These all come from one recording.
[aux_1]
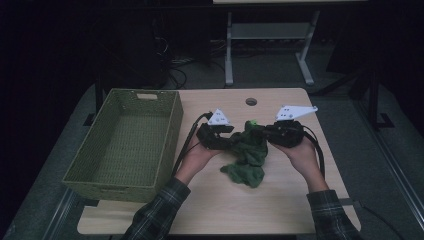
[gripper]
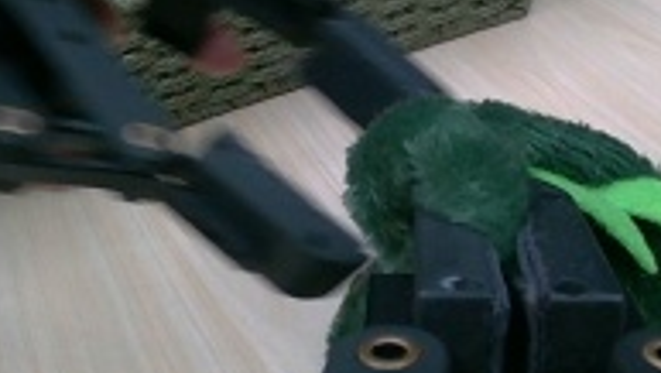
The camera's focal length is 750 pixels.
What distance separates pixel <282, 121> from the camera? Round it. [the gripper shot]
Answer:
38 centimeters
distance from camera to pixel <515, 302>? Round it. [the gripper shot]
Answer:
8 centimeters
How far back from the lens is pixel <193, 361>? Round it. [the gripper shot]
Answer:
29 centimeters
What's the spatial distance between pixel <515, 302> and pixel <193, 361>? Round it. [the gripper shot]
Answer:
22 centimeters
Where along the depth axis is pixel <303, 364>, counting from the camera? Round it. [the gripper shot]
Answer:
28 centimeters
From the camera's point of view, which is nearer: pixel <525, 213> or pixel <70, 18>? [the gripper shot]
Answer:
Pixel <525, 213>
